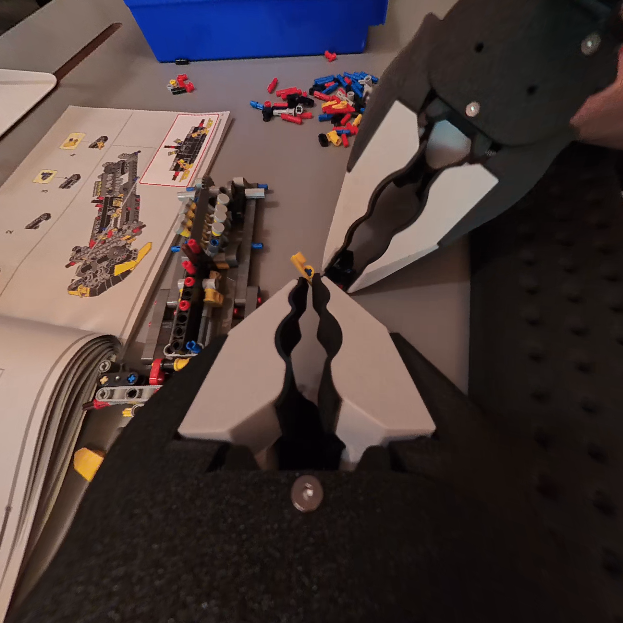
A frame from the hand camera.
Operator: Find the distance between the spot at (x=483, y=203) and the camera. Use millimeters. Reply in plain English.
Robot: The z-distance from the camera to the spot at (x=483, y=203) is 137 millimeters.
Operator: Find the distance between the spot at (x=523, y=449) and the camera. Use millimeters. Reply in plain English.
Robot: The z-distance from the camera to the spot at (x=523, y=449) is 128 millimeters.
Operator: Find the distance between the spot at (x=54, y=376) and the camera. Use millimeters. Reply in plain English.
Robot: The z-distance from the camera to the spot at (x=54, y=376) is 138 millimeters.
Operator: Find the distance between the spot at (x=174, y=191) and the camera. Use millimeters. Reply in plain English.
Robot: The z-distance from the camera to the spot at (x=174, y=191) is 237 millimeters.
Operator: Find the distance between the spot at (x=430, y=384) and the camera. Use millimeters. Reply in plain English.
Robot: The z-distance from the camera to the spot at (x=430, y=384) is 77 millimeters.
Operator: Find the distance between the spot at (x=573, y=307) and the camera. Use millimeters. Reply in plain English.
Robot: The z-distance from the camera to the spot at (x=573, y=307) is 156 millimeters.
